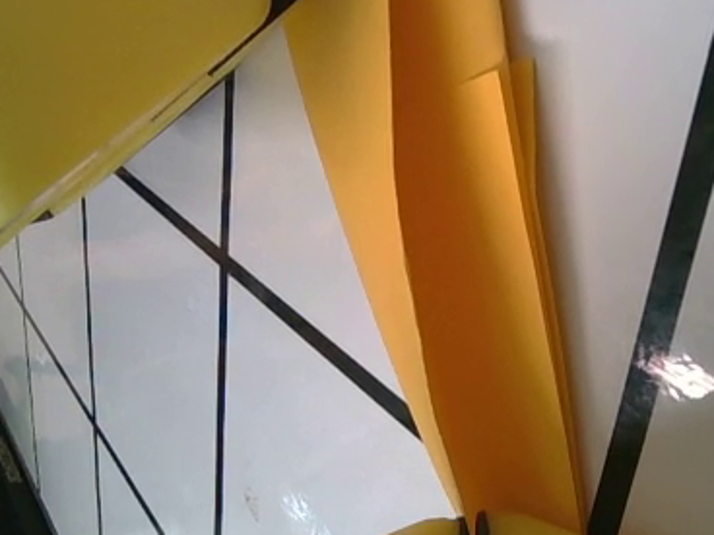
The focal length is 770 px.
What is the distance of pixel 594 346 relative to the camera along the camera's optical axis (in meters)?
0.08

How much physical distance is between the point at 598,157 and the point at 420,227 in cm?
2.5

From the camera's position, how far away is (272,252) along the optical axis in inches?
5.65

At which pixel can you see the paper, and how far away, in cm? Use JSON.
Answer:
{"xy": [439, 187], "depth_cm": 9.1}

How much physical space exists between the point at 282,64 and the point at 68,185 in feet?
0.19

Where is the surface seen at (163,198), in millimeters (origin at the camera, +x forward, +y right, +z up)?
(187, -44, 16)

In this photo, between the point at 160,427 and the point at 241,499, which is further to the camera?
the point at 160,427

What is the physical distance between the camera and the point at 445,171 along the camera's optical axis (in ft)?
0.30

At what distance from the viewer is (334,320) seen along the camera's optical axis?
0.13 meters

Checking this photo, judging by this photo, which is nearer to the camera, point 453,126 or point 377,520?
point 453,126

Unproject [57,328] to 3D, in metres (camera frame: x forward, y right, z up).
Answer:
(0.304, -0.111, -0.023)

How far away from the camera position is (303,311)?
5.38 inches

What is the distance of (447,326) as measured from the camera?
94 millimetres

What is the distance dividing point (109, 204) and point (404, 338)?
14.4 cm

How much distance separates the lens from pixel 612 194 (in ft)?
0.25

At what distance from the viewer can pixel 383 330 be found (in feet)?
0.36

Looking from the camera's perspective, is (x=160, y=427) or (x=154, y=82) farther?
(x=160, y=427)

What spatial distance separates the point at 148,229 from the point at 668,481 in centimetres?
15.3
